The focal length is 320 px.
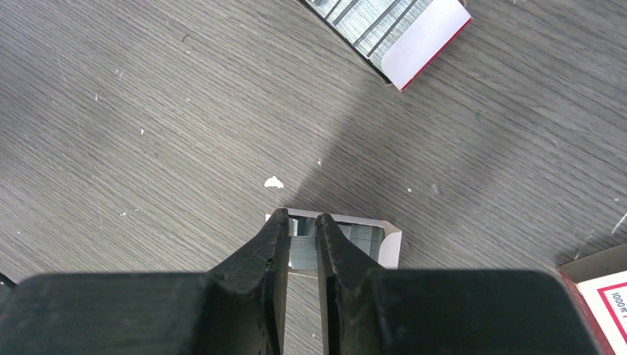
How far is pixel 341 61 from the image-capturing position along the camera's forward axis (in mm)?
144

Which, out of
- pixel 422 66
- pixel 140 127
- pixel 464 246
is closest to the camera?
pixel 422 66

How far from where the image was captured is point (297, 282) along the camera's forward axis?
17.8 centimetres

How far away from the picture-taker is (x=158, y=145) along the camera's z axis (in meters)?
0.180

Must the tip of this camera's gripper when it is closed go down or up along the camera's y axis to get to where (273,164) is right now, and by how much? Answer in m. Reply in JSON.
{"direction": "up", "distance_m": 0.027}

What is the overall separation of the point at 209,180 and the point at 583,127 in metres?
0.173

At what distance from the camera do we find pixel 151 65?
0.553 ft

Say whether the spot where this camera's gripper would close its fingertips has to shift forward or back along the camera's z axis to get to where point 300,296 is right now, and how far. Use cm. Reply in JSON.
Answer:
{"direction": "forward", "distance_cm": 3.1}

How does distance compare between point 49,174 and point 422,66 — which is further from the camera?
point 49,174

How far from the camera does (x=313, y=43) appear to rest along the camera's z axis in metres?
0.145

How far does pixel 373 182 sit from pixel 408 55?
59 millimetres

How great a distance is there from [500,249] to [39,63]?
0.271m

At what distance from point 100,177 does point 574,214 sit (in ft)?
0.822

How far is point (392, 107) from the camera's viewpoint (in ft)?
0.469

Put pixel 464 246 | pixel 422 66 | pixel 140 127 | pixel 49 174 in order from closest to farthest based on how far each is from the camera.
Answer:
pixel 422 66
pixel 464 246
pixel 140 127
pixel 49 174

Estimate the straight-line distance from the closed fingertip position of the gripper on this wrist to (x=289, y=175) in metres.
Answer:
0.026

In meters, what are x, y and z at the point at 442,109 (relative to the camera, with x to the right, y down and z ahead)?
(0.057, -0.031, 0.138)

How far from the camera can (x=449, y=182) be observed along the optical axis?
144 mm

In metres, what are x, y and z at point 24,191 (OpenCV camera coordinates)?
(-0.196, 0.007, 0.217)

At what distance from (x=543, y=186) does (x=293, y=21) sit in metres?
0.131

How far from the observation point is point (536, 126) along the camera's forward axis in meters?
0.130

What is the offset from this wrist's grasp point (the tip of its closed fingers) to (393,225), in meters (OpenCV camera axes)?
(0.044, 0.003, 0.006)

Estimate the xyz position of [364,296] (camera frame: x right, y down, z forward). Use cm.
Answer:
(0.7, 1.4, 3.9)

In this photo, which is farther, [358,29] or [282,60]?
[282,60]

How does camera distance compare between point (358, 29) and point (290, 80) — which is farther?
point (290, 80)

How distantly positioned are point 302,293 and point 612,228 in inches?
5.70

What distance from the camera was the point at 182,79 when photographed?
0.166 m
